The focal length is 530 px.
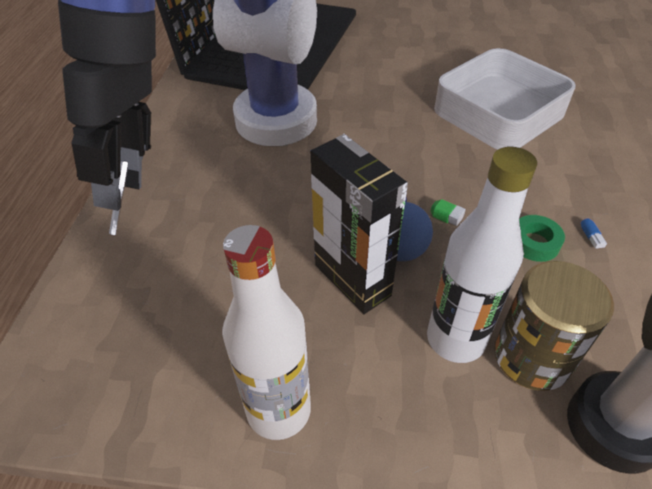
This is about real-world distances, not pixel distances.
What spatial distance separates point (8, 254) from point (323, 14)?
129.4 cm

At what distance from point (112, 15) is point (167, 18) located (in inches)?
17.84

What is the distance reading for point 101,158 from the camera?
0.425 m

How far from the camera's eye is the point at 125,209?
2.188ft

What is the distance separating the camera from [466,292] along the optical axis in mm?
438

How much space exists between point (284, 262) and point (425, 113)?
35.1cm

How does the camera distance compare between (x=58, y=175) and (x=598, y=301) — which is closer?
(x=598, y=301)

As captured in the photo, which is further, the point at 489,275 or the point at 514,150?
the point at 489,275

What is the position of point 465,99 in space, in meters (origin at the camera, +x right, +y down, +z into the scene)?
(0.195, -0.203, 0.734)

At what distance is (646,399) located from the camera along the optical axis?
1.291 ft

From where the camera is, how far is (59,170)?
1.933m

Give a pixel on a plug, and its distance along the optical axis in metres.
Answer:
[447, 212], 0.630 metres

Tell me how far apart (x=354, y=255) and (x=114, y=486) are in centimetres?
29.9

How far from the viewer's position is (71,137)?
2065 millimetres

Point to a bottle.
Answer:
(265, 337)

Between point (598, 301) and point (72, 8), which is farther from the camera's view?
point (598, 301)

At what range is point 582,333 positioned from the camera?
419 millimetres

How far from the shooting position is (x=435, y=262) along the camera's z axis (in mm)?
603

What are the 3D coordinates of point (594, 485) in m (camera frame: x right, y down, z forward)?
(0.225, 0.202, 0.442)
